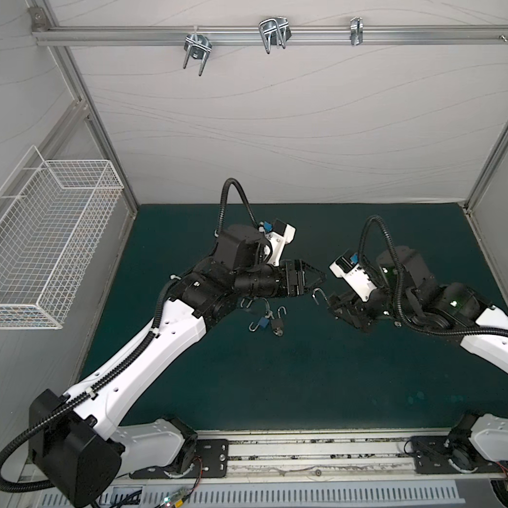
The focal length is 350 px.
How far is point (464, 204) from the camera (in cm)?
128.6
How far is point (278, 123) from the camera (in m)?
1.026
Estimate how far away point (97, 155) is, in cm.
106.0
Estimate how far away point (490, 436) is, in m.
0.609
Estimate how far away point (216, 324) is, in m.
0.551
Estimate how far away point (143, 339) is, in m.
0.467
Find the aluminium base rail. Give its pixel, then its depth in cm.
(348, 456), 77.0 cm
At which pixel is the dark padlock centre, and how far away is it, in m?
(278, 329), 0.942 m
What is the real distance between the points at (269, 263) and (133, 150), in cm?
70.8
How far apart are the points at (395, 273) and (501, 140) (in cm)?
78.4
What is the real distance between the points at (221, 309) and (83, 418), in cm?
20.7
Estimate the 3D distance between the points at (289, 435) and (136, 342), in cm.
48.9
